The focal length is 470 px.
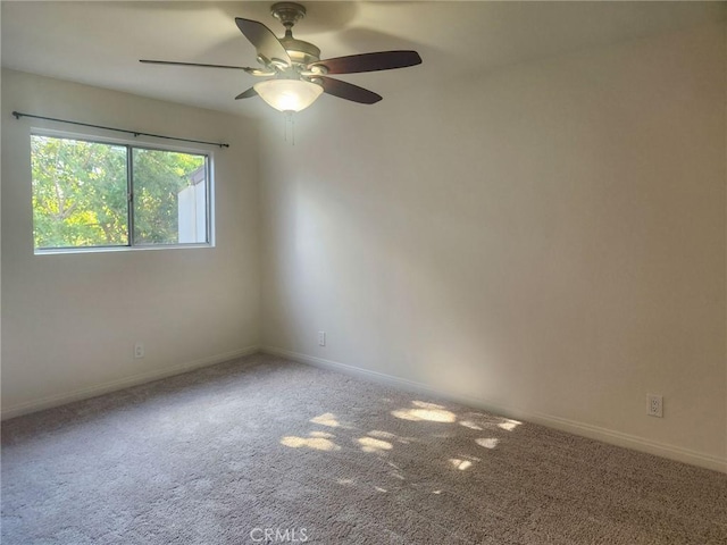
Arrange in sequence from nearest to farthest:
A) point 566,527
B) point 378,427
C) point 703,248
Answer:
point 566,527 < point 703,248 < point 378,427

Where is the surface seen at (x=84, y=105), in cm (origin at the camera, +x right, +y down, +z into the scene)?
(-205, -123, 343)

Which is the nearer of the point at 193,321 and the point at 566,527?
the point at 566,527

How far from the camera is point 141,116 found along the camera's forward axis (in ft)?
12.3

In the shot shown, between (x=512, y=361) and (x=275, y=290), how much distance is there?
7.99 feet

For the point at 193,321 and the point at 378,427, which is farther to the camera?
the point at 193,321

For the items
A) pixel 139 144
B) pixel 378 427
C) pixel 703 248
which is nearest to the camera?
pixel 703 248

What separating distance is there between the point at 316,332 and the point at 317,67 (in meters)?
2.61

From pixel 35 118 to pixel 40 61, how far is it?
0.42 meters

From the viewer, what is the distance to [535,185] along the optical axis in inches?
119

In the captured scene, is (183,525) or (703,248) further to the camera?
(703,248)

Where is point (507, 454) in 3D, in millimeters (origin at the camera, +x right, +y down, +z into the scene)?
(821, 1042, 2670)

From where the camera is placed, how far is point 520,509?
7.09ft

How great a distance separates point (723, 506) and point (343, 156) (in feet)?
10.9

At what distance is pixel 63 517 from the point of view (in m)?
2.10

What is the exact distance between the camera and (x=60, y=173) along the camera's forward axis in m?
3.38

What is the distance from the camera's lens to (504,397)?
10.6 feet

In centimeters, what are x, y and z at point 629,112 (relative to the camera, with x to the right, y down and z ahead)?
(151, -91, 265)

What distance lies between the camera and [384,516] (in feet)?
6.93

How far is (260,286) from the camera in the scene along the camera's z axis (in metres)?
4.79

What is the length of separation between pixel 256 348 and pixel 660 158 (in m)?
3.81

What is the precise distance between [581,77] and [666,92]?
1.55 feet

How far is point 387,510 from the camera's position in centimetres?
215
